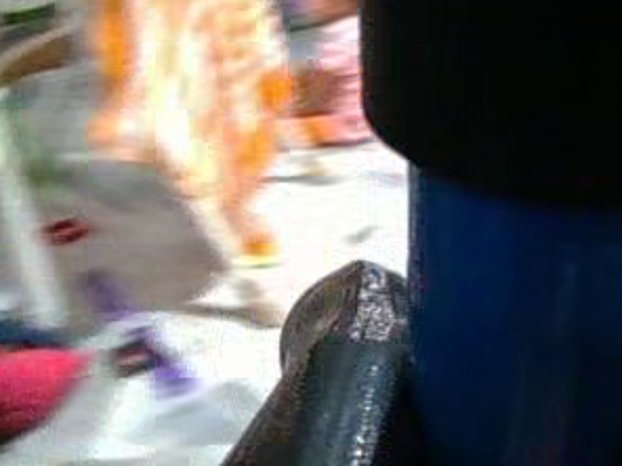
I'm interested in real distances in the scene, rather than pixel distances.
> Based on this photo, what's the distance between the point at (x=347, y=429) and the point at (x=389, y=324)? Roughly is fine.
14 millimeters
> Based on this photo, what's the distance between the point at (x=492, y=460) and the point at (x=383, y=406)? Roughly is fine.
10 millimeters
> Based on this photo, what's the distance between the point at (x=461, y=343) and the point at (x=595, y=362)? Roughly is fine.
10 millimeters
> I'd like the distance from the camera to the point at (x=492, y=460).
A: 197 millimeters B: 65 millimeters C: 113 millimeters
B
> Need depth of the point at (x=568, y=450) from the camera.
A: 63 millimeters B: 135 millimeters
A
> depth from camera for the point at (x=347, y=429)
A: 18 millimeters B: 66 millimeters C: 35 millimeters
B
